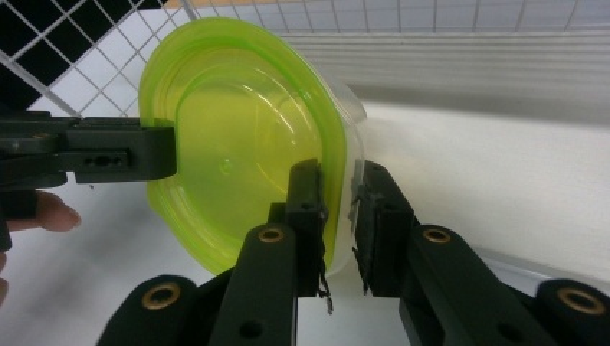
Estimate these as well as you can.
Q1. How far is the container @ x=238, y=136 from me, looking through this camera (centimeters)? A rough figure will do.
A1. 13 cm

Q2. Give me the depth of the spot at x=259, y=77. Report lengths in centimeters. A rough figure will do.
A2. 12 cm

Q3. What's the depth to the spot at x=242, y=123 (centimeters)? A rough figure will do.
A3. 12 cm

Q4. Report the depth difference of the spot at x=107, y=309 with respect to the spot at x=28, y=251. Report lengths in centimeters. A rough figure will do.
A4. -5 cm

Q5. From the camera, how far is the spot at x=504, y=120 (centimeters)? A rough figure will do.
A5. 17 cm

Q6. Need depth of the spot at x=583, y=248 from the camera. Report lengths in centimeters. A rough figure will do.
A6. 13 cm

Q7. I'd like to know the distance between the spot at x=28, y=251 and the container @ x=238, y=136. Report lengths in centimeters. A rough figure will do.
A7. 23 cm

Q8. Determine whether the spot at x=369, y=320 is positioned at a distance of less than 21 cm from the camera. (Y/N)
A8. Y

